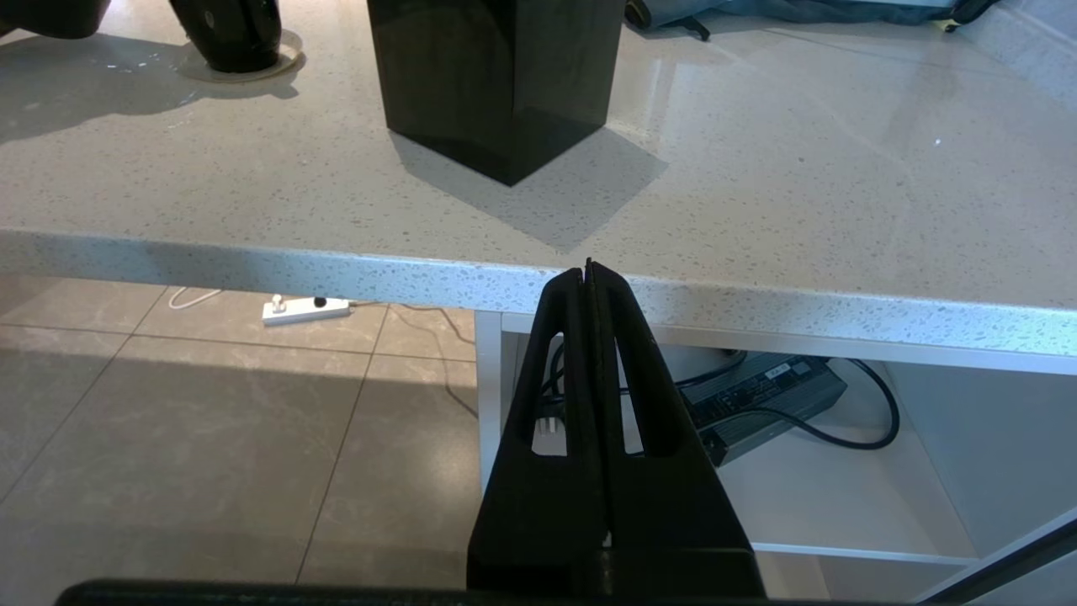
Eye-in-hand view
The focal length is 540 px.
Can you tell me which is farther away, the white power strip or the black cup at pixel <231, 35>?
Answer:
The farther one is the white power strip.
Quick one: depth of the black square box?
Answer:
It's roughly 33.6 centimeters from the lens.
